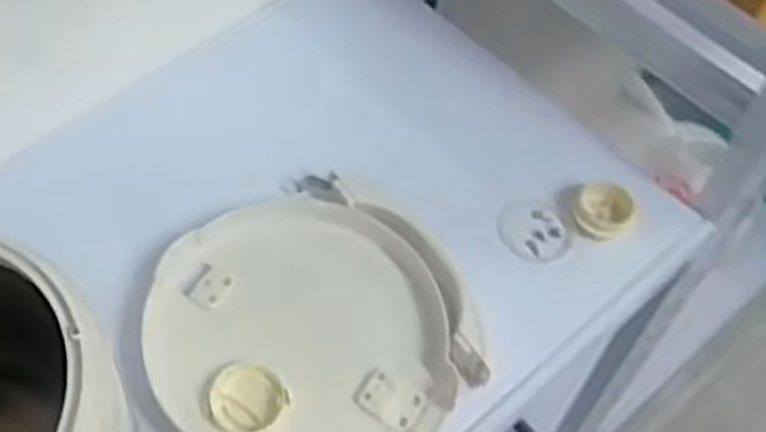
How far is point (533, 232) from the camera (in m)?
0.721
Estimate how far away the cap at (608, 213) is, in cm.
72.3
